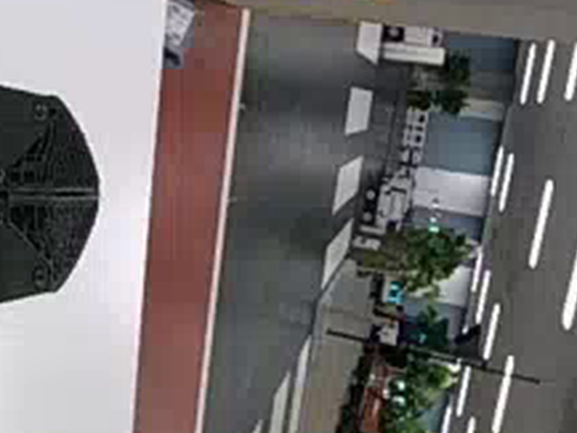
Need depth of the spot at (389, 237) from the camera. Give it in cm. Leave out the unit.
937.1
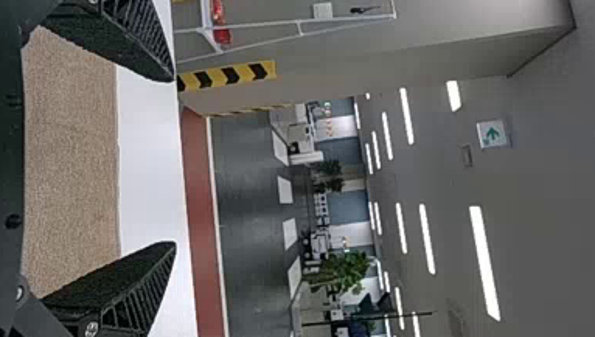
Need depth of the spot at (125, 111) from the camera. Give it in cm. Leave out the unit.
47.6
